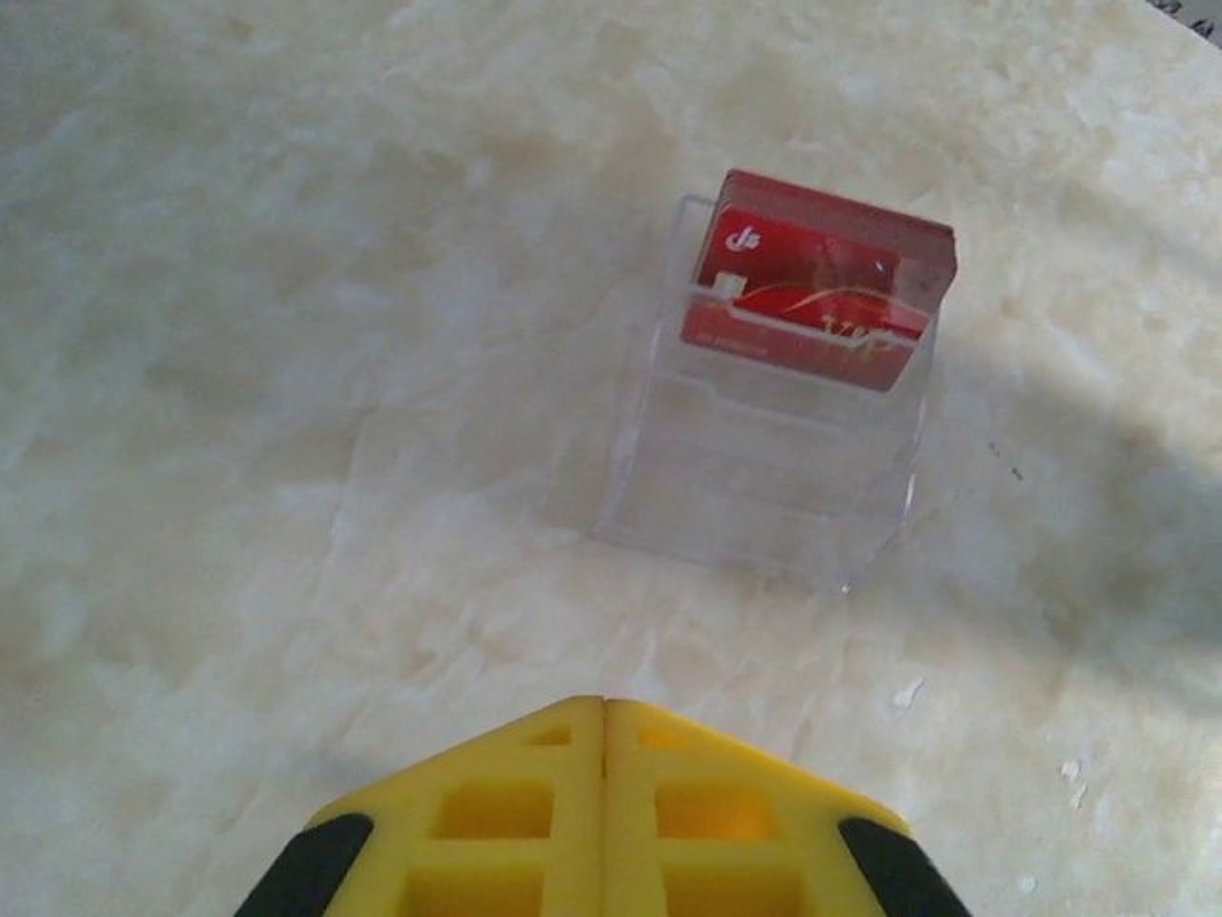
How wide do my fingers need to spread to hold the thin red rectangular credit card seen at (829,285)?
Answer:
About 8.5 cm.
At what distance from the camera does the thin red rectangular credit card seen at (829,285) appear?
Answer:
About 26.6 cm.
